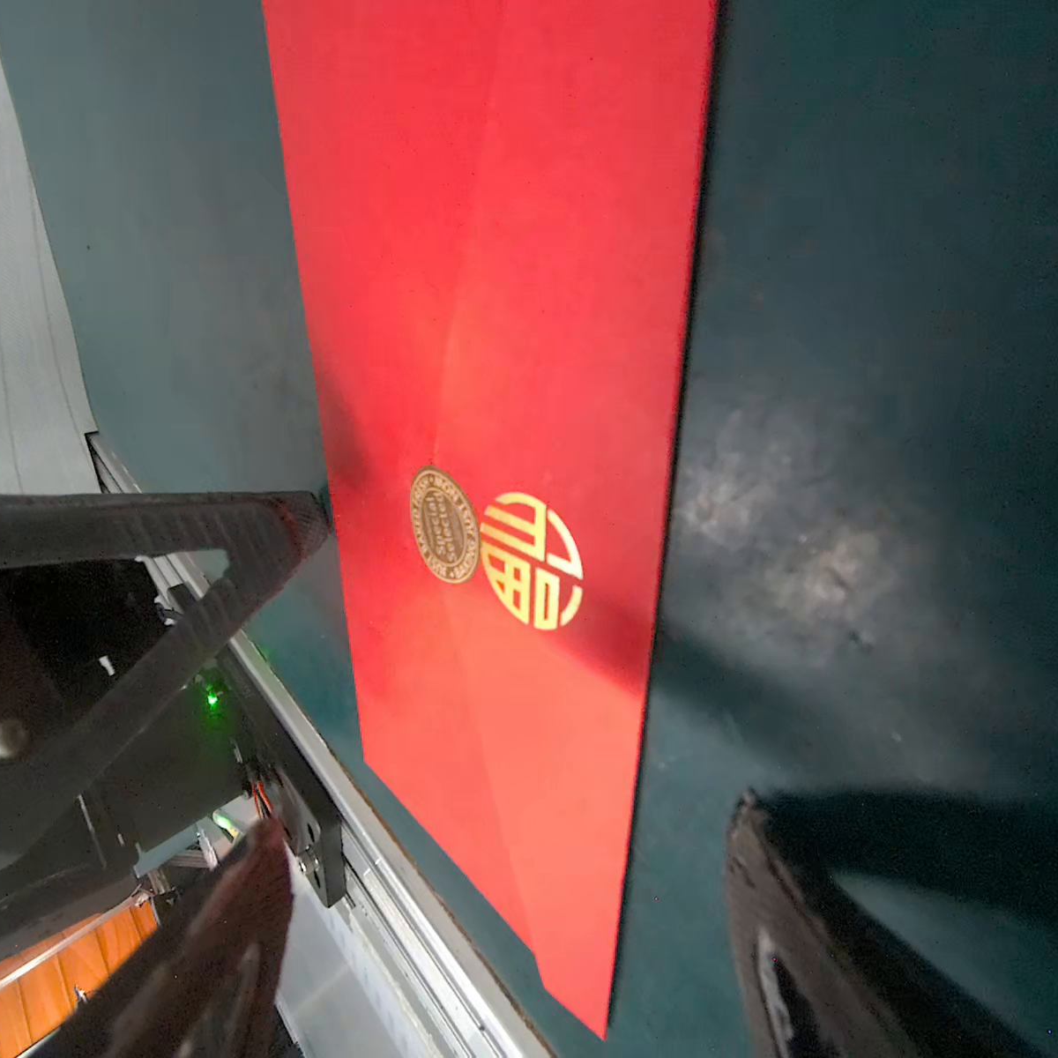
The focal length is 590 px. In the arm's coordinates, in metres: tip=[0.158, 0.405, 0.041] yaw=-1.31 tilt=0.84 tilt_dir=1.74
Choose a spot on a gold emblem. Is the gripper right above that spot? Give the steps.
Gold emblem: pixel (531, 575)
Where the gripper would land: (613, 765)
Error right in the picture ≈ -0.021 m
Error up in the picture ≈ 0.030 m
Picture right, in the arm's axes = (cos(yaw), sin(yaw)) = (cos(-1.31), sin(-1.31)) = (0.258, -0.966)
Picture up, in the arm's axes = (-sin(yaw), cos(yaw)) = (0.966, 0.258)
Move = error right × picture right + error up × picture up = -0.021 × (0.258, -0.966) + 0.030 × (0.966, 0.258) = (0.024, 0.028) m
New position = tip + move = (0.158, 0.405) + (0.024, 0.028) = (0.182, 0.433) m
Distance to move = √(0.024² + 0.028²) = 0.037 m
Lined up (within 0.02 m)? 0.037 ≥ 0.02, so no
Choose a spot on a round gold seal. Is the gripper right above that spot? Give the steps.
Round gold seal: pixel (443, 516)
Where the gripper would land: (613, 765)
Error right in the picture ≈ -0.048 m
Error up in the picture ≈ 0.034 m
Picture right, in the arm's axes = (cos(yaw), sin(yaw)) = (cos(-1.31), sin(-1.31)) = (0.258, -0.966)
Picture up, in the arm's axes = (-sin(yaw), cos(yaw)) = (0.966, 0.258)
Move = error right × picture right + error up × picture up = -0.048 × (0.258, -0.966) + 0.034 × (0.966, 0.258) = (0.020, 0.055) m
New position = tip + move = (0.158, 0.405) + (0.020, 0.055) = (0.178, 0.460) m
Distance to move = √(0.020² + 0.055²) = 0.059 m
Lined up (within 0.02 m)? 0.059 ≥ 0.02, so no
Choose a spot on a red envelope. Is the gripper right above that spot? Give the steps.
Red envelope: pixel (495, 134)
Where the gripper would land: (613, 765)
Error right in the picture ≈ -0.028 m
Error up in the picture ≈ 0.100 m
Picture right, in the arm's axes = (cos(yaw), sin(yaw)) = (cos(-1.31), sin(-1.31)) = (0.258, -0.966)
Picture up, in the arm's axes = (-sin(yaw), cos(yaw)) = (0.966, 0.258)
Move = error right × picture right + error up × picture up = -0.028 × (0.258, -0.966) + 0.100 × (0.966, 0.258) = (0.089, 0.053) m
New position = tip + move = (0.158, 0.405) + (0.089, 0.053) = (0.247, 0.458) m
Distance to move = √(0.089² + 0.053²) = 0.104 m
Lined up (within 0.02 m)? 0.104 ≥ 0.02, so no
